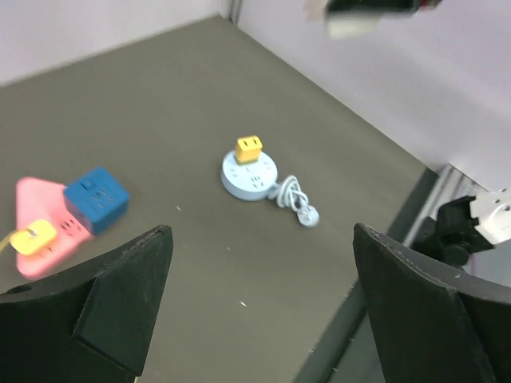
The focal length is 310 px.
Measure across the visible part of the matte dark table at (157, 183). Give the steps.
Physical size ≈ 73.5 cm
Edges: (18, 82), (353, 325)
Size in the image = √((353 - 18)² + (325 - 82)²) = 414 px
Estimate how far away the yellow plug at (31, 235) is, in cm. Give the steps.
Physical size ≈ 3.2 cm
Edges: (27, 225), (39, 250)
Size in the image = √((39 - 27)² + (250 - 225)²) = 28 px
Distance from the camera = focal length × physical size / size in the image = 310 × 3.2 / 28 = 35.4 cm
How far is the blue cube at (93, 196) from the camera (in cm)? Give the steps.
Physical size ≈ 7.5 cm
Edges: (77, 180), (117, 220)
Size in the image = √((117 - 77)² + (220 - 180)²) = 57 px
Distance from the camera = focal length × physical size / size in the image = 310 × 7.5 / 57 = 40.8 cm
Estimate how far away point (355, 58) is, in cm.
78.1
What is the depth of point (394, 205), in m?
0.66
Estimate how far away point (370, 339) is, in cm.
47.8
